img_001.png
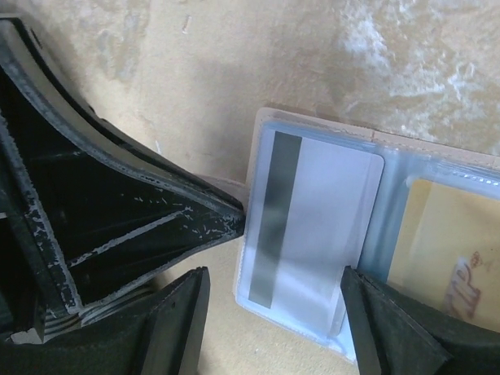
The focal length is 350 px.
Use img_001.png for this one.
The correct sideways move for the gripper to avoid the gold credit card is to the left.
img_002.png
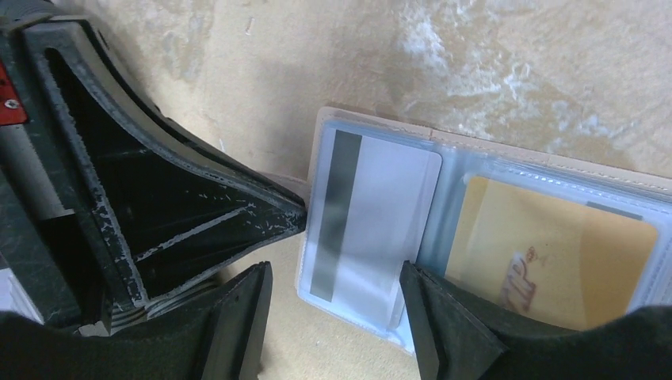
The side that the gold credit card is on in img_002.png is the right.
